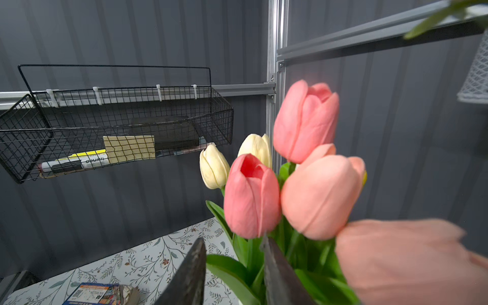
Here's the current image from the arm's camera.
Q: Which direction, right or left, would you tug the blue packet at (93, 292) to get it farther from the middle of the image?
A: Left
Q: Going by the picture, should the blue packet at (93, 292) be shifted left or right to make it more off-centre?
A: Left
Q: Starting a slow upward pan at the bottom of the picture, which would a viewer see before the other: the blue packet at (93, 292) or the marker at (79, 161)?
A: The blue packet
